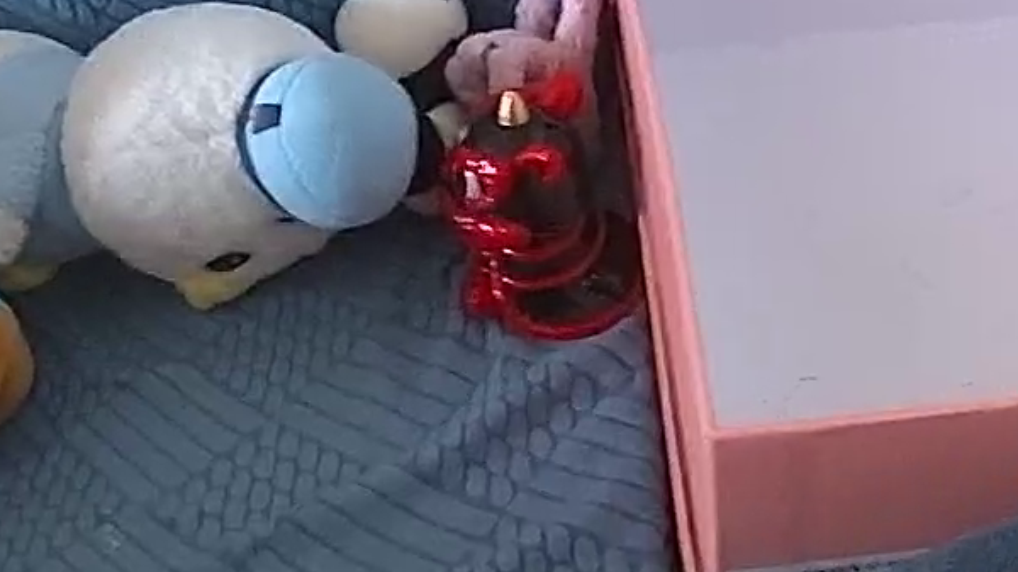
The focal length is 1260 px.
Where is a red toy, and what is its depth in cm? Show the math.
Position in the image: (548, 262)
Endpoints: (495, 105), (569, 340)
Apparent size = √((569 − 495)² + (340 − 105)²) = 246 px
Real size ≈ 9.1 cm
Distance from the camera = focal length × real size ÷ apparent size = 1260 × 9.1 ÷ 246 = 46.6 cm
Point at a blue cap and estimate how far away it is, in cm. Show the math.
Position in the image: (331, 131)
Endpoints: (240, 141), (418, 141)
Apparent size = 418 − 240 = 178 px
Real size ≈ 6.5 cm
Distance from the camera = focal length × real size ÷ apparent size = 1260 × 6.5 ÷ 178 = 46.0 cm
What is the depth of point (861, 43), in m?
0.519
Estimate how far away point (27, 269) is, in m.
0.526
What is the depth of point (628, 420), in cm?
43.1
